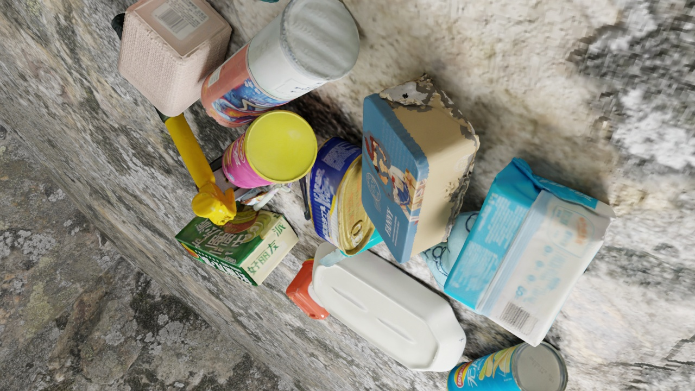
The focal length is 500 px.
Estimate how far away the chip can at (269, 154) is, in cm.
57.6
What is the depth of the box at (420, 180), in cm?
44.5
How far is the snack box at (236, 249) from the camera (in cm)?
89.8
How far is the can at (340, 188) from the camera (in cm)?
55.9
